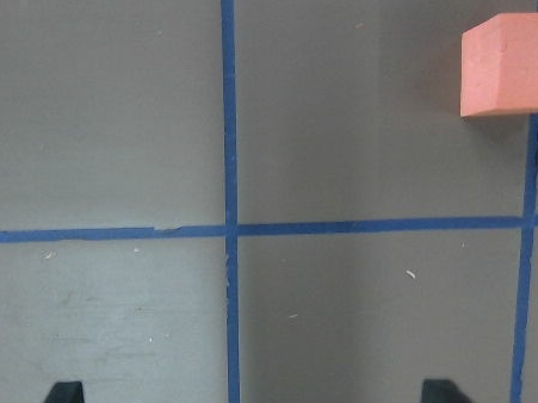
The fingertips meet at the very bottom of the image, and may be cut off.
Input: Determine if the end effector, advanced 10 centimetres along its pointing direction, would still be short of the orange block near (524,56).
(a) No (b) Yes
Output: b
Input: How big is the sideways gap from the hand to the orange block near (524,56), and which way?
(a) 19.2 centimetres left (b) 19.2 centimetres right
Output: b
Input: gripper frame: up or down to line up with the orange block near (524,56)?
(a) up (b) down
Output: a
